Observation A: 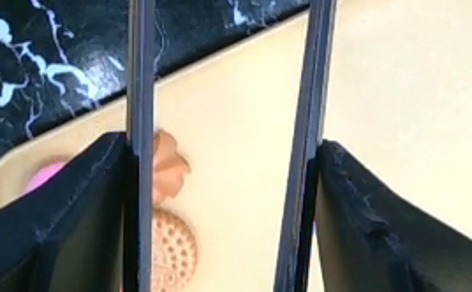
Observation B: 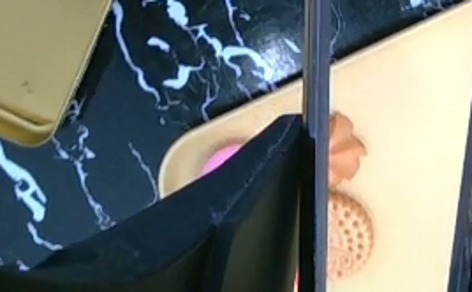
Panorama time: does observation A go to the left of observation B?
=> no
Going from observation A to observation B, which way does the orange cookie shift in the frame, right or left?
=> right
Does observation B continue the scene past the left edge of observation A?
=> yes
